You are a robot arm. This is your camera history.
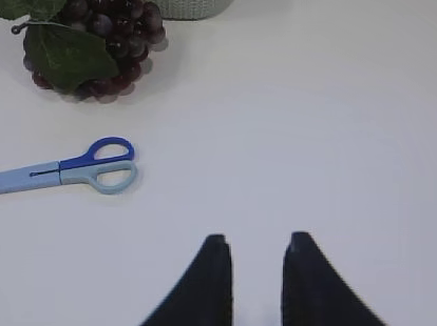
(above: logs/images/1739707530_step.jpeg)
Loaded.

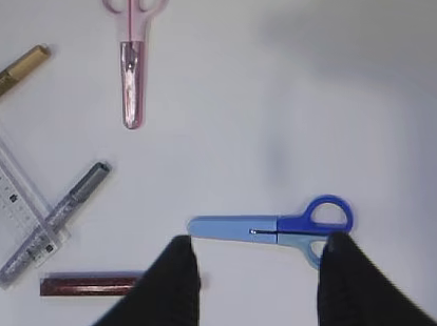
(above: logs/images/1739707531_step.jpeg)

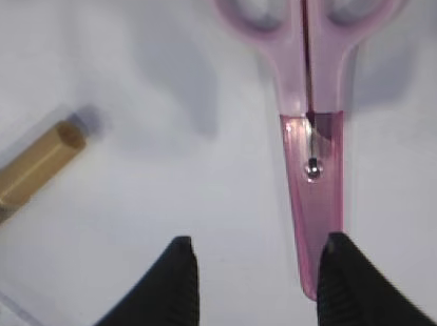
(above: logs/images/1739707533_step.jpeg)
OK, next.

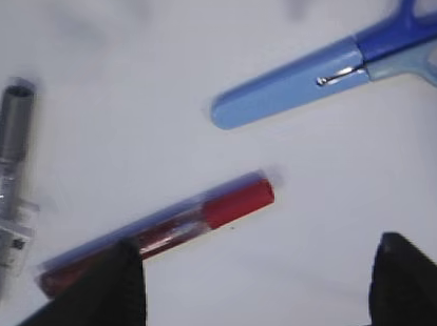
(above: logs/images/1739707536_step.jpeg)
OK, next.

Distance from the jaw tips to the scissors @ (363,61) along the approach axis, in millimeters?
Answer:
106 millimetres.
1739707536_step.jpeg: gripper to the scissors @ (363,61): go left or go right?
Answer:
Right.
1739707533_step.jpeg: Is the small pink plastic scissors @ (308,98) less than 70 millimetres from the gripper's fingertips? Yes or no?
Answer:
Yes.
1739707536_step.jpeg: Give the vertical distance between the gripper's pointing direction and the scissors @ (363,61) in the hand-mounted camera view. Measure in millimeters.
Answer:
Up: 15 millimetres.
